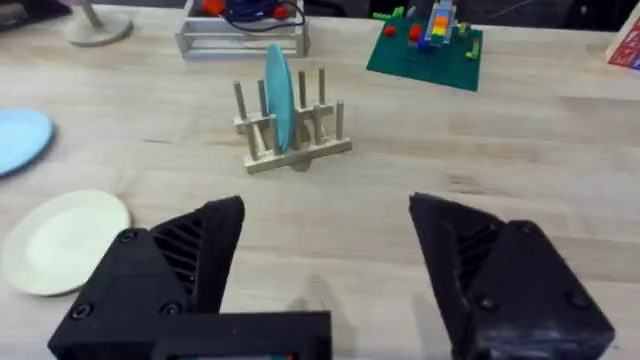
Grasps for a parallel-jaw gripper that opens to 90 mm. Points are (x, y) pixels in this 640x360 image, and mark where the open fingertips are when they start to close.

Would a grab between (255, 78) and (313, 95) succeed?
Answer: Yes

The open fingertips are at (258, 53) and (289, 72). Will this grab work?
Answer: No

